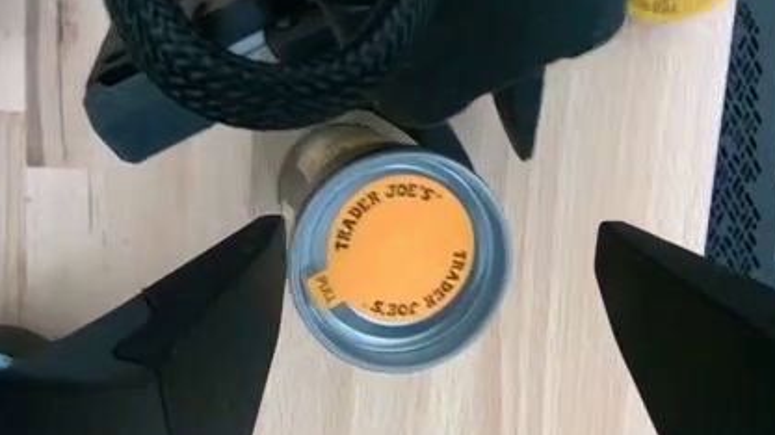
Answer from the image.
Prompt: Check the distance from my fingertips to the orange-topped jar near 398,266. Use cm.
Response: 2.2 cm

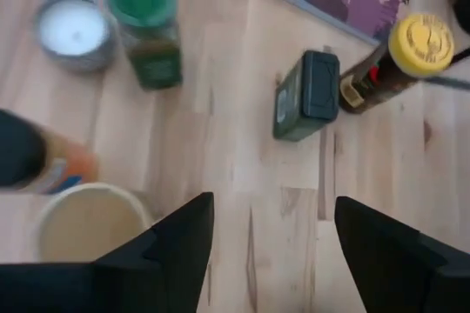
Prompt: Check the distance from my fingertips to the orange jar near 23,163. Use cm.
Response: 14.0 cm

